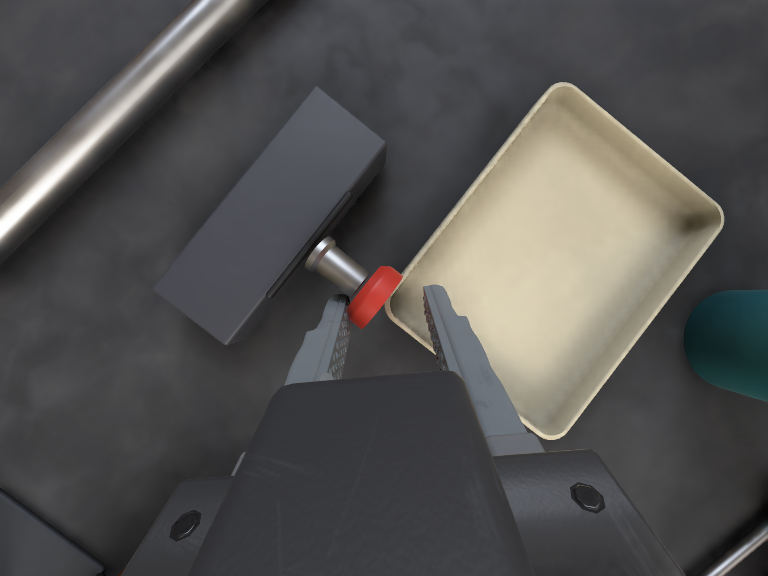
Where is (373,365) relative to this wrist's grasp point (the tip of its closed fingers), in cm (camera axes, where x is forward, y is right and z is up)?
(2.4, -0.8, -4.0)

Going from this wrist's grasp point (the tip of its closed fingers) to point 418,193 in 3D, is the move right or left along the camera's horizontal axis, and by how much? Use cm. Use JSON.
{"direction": "right", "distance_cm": 2.0}

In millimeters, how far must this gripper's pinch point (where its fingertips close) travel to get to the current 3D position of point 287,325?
67

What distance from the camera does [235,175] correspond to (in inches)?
7.45

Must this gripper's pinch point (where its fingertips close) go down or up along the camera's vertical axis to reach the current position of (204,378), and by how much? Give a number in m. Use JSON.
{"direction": "down", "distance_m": 0.047}

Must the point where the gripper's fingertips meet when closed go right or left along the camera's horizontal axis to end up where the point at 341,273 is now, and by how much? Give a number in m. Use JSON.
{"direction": "left", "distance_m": 0.022}

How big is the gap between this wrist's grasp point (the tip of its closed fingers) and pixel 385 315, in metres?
0.025

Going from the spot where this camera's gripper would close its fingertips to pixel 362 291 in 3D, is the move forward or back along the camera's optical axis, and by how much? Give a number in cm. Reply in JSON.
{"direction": "back", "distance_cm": 2.9}

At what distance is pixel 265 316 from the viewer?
190mm

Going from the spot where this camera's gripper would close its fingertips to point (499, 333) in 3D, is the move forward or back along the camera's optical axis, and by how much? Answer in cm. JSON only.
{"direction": "forward", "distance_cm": 2.2}

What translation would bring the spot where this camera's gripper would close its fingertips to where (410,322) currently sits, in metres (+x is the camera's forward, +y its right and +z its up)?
(0.019, 0.014, -0.013)

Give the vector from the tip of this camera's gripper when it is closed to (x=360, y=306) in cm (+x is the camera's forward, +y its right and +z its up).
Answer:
(-3.0, -1.2, 0.0)

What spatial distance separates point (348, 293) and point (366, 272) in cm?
1.4

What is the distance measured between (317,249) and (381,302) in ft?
0.129

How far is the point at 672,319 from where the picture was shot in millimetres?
198

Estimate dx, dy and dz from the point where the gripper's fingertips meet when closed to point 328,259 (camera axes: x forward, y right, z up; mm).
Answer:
(-23, -28, 22)

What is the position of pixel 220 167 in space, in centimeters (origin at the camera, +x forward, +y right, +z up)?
(18.9, -10.1, 7.4)

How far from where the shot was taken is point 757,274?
20.0 cm

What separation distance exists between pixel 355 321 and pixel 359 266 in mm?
27

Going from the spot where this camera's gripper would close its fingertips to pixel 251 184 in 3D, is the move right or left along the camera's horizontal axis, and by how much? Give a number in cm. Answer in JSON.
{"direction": "left", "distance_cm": 7.2}
